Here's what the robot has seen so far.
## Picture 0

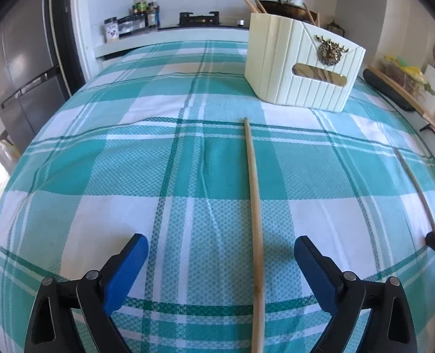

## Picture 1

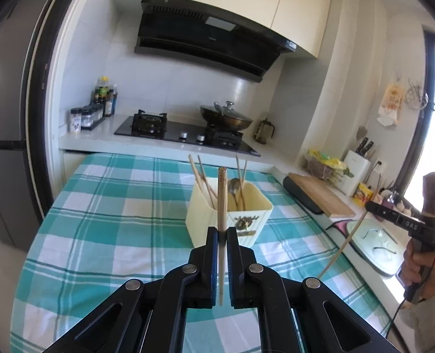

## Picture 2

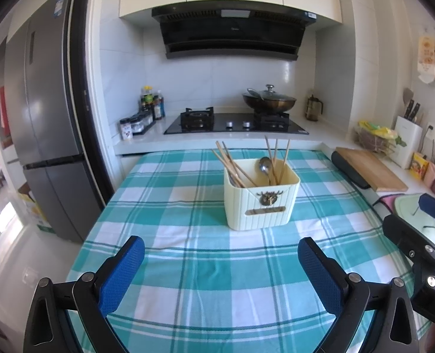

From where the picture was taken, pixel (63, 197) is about 899 mm away.
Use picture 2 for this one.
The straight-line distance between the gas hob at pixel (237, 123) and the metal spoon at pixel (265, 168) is 595 mm.
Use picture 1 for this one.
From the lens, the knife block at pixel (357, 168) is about 813 mm away.
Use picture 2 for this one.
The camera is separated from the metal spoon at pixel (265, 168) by 461 mm.
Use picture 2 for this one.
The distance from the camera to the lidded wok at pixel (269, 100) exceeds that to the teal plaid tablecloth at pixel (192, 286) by 564 mm.
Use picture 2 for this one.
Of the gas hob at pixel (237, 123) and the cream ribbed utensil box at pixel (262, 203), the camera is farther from the gas hob.
